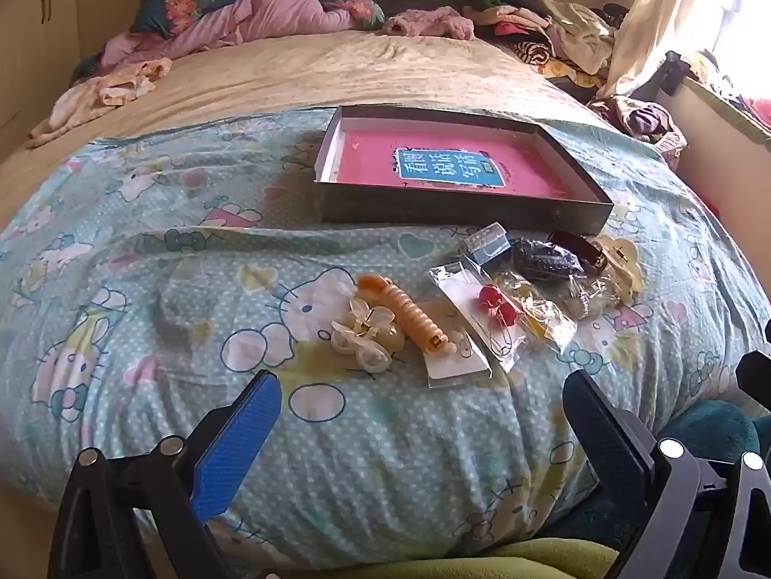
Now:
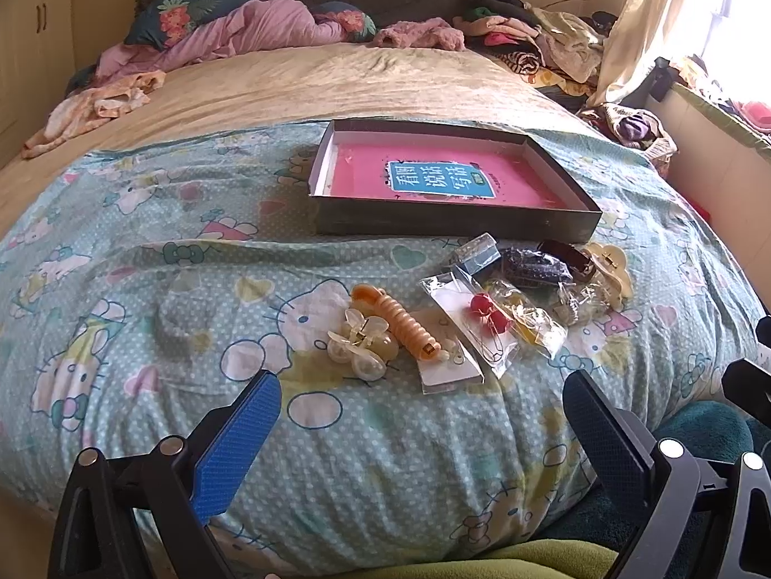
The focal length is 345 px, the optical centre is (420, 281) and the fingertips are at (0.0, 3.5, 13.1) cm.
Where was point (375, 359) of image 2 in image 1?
[380, 351]
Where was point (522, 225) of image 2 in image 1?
[532, 215]
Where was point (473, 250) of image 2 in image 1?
[482, 240]
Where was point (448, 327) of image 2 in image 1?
[455, 319]
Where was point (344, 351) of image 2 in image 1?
[348, 342]
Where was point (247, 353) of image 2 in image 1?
[249, 343]
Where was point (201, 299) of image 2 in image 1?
[203, 287]
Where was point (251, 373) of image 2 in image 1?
[252, 365]
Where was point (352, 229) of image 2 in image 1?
[359, 217]
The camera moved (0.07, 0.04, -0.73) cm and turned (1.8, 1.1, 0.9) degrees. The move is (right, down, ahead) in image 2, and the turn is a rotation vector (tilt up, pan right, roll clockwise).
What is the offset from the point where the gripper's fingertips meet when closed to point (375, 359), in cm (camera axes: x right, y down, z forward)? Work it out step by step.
In image 1: (380, 351)
Lens distortion: small
Corrected for the turn = (380, 351) rotated by (-1.8, -1.1, -0.9) degrees = (374, 363)
Disparity in y = 363 - 359 = 4 px, too small to triangulate
Estimated depth ≈ 21.5 cm
Right of the camera = (x - centre x) × depth / focal length = (375 - 420) × 21.5 / 345 = -2.8 cm
Down from the camera = (y - centre y) × depth / focal length = (359 - 281) × 21.5 / 345 = 4.9 cm
Offset = (right, down, depth) - fingertips = (-2.8, 4.9, 21.5) - (0.0, 3.5, 13.1) = (-2.8, 1.4, 8.4) cm
Between the fingers? no
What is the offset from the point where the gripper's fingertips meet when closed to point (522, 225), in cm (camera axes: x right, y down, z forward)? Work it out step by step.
In image 1: (532, 215)
Lens distortion: small
Corrected for the turn = (532, 215) rotated by (-1.8, -1.1, -0.9) degrees = (523, 225)
Disparity in x = 523 - 522 = 1 px, too small to triangulate
Estimated depth ≈ 32.8 cm
Right of the camera ≈ 10.1 cm
Down from the camera ≈ -5.5 cm
Offset = (right, down, depth) - fingertips = (10.1, -5.5, 32.8) - (0.0, 3.5, 13.1) = (10.1, -9.0, 19.7) cm
Between the fingers? no
